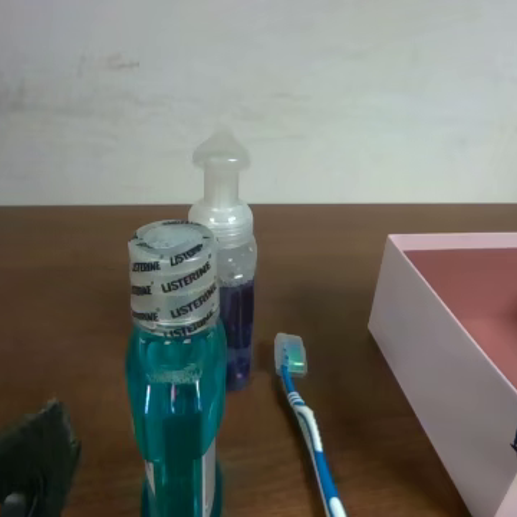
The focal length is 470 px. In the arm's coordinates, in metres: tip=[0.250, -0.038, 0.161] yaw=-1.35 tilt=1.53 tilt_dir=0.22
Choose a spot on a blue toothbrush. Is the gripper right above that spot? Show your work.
Blue toothbrush: pixel (308, 422)
Where the gripper would land: below the image
Error right in the image ≈ 0.020 m
Error up in the image ≈ 0.149 m
Image right, in the arm's axes = (cos(yaw), sin(yaw)) = (cos(-1.35), sin(-1.35)) = (0.219, -0.976)
Image up, in the arm's axes = (-sin(yaw), cos(yaw)) = (0.976, 0.219)
Move = error right * image right + error up * image up = 0.020 * (0.219, -0.976) + 0.149 * (0.976, 0.219) = (0.150, 0.013) m
Goal = tip + move = (0.250, -0.038) + (0.150, 0.013) = (0.400, -0.025) m
Distance to move = sqrt(0.150^2 + 0.013^2) = 0.151 m
Lined up (within 0.02 m)? 0.151 >= 0.02, so no
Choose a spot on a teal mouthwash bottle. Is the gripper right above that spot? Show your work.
Teal mouthwash bottle: pixel (174, 375)
Where the gripper would land: below the image
Error right in the image ≈ -0.040 m
Error up in the image ≈ 0.056 m
Image right, in the arm's axes = (cos(yaw), sin(yaw)) = (cos(-1.35), sin(-1.35)) = (0.219, -0.976)
Image up, in the arm's axes = (-sin(yaw), cos(yaw)) = (0.976, 0.219)
Move = error right * image right + error up * image up = -0.040 * (0.219, -0.976) + 0.056 * (0.976, 0.219) = (0.046, 0.051) m
Goal = tip + move = (0.250, -0.038) + (0.046, 0.051) = (0.296, 0.013) m
Distance to move = sqrt(0.046^2 + 0.051^2) = 0.069 m
Lined up (within 0.02 m)? 0.069 >= 0.02, so no
